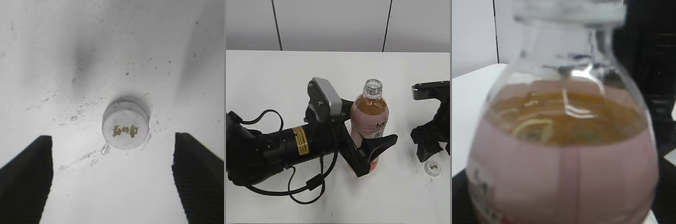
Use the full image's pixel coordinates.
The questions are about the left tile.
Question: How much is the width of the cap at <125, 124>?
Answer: 2.8 cm

